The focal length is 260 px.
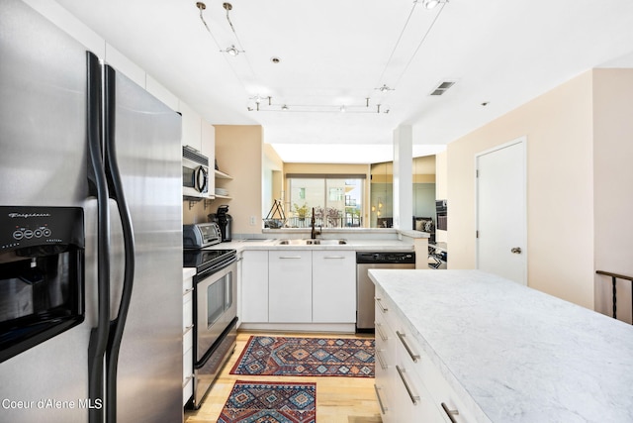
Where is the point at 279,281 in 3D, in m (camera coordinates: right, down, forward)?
(-0.38, 0.73, 2.74)

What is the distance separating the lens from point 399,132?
338cm

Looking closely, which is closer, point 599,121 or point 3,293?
point 3,293

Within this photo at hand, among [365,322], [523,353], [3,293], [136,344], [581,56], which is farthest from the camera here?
[365,322]

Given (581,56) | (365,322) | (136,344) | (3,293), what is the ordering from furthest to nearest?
(365,322) > (581,56) > (136,344) > (3,293)

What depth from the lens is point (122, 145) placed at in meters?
0.82

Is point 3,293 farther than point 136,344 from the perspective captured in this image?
No

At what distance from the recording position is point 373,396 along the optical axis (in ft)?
6.02

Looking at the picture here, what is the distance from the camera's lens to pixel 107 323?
71 cm

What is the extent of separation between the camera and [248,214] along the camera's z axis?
3.32 meters

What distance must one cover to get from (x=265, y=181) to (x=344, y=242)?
255cm

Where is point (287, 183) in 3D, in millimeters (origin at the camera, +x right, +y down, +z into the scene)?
(-820, -778, 7422)

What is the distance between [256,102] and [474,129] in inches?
114

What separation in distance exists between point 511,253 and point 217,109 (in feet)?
11.8

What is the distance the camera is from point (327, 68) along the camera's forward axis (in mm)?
2039

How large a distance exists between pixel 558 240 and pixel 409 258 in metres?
1.28

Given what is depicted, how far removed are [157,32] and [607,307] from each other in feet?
12.2

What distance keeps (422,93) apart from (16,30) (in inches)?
103

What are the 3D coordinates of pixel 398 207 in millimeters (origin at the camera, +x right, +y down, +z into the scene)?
(1038, -50, 3361)

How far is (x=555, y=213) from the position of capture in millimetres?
2400

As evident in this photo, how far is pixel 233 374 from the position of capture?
2.05 m

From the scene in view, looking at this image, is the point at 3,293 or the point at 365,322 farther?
the point at 365,322

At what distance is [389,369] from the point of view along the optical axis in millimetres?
1287
